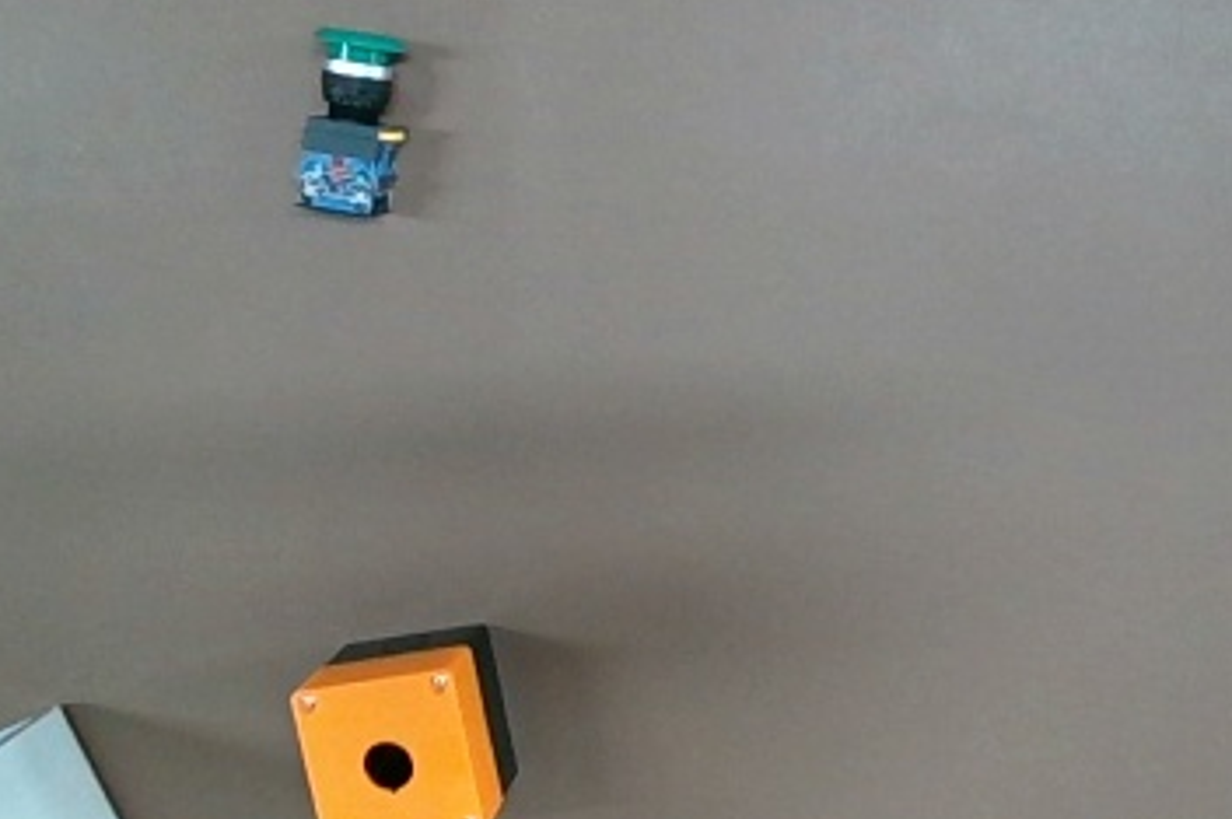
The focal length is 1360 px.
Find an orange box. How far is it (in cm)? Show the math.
Position in the image: (404, 726)
Edge pixels: (304, 762), (504, 725)
Apparent span = sqrt((504 - 304)^2 + (762 - 725)^2) = 203 px
Physical span: about 8.6 cm
Depth = focal length * physical span / apparent span = 1360 * 8.6 / 203 = 57.6 cm
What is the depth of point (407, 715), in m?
0.579
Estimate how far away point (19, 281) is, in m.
0.619
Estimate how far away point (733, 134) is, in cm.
60.4
